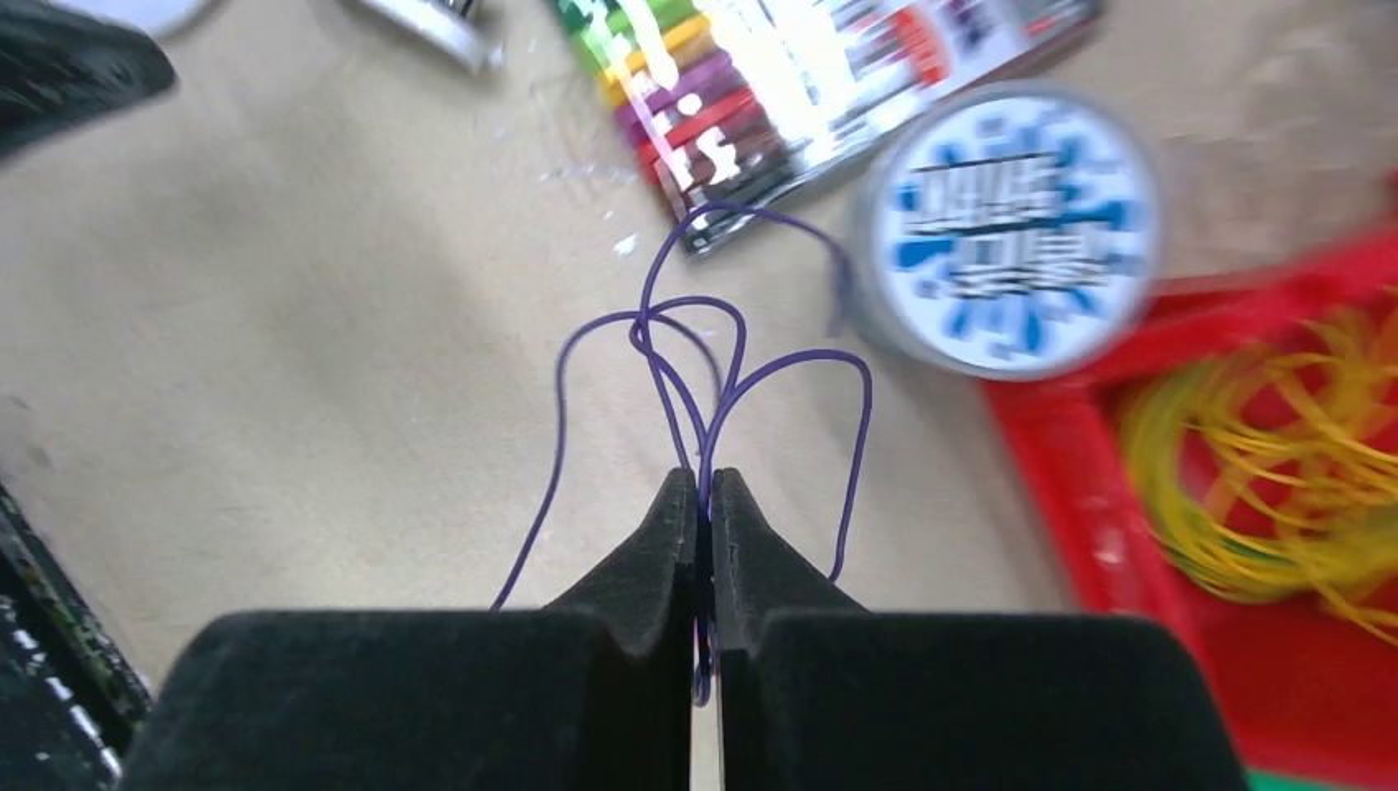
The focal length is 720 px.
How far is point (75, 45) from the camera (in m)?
0.126
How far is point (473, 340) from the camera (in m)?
0.233
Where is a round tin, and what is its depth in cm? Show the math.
Pixel: (1006, 218)
Endpoints: (857, 227), (1161, 233)
Apparent span = sqrt((1161 - 857)^2 + (233 - 227)^2) = 304 px
True span: about 6.4 cm
Depth = focal length * true span / apparent span = 720 * 6.4 / 304 = 15.2 cm
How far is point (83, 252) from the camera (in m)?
0.236
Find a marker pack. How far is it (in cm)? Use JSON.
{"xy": [754, 89], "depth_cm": 20.7}
